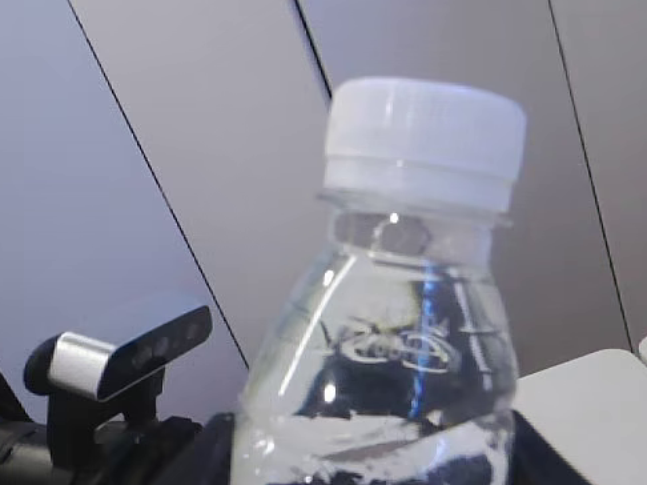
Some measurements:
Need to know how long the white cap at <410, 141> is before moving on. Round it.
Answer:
3 cm.
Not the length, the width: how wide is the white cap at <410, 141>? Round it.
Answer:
2 cm.
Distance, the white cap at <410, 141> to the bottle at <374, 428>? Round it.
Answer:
4 cm.
